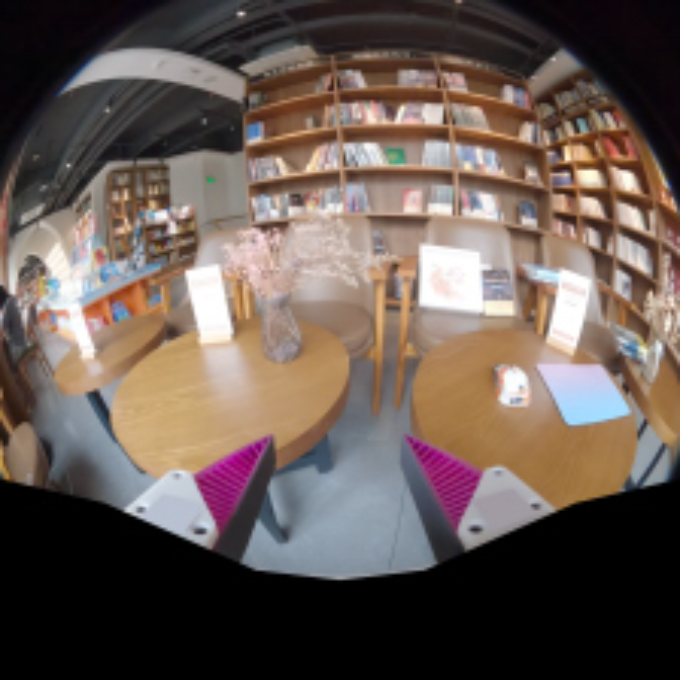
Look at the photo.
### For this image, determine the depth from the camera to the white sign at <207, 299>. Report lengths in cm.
63.4 cm

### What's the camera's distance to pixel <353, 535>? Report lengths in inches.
25.5 in

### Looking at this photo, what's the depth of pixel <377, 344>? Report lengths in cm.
100.8 cm

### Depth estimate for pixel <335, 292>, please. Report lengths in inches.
48.4 in

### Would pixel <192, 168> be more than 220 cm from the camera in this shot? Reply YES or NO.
YES

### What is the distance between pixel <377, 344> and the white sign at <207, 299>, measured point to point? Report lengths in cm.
63.1 cm

